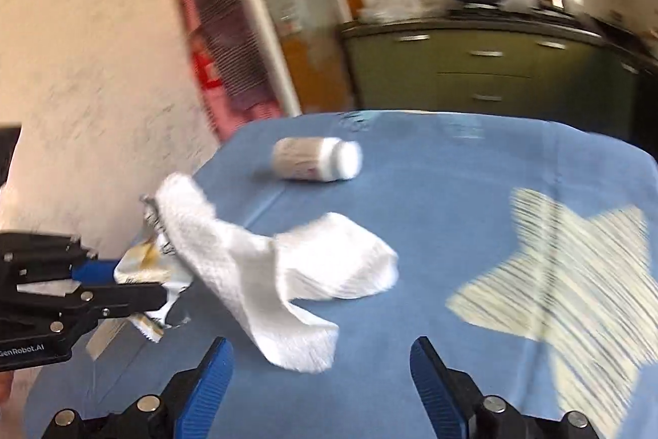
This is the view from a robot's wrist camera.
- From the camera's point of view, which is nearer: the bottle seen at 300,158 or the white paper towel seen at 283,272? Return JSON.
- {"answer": "white paper towel"}
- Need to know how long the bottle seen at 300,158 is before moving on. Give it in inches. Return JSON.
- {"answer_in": 3.7}
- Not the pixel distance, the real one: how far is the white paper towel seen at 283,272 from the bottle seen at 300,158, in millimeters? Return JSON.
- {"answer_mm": 180}
